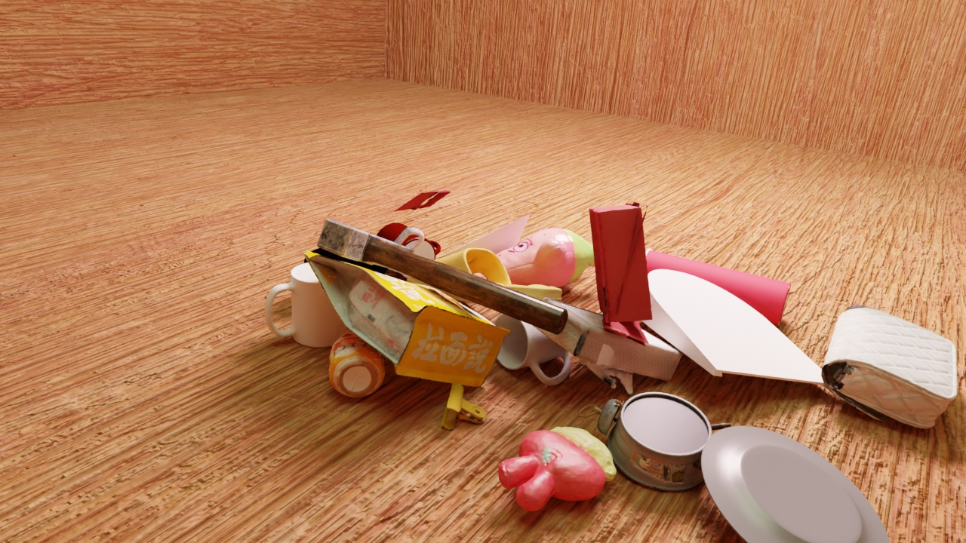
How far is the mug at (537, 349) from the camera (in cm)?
87.5
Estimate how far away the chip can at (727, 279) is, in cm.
109.0
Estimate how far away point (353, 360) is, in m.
0.781
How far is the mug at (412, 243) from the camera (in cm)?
113.9
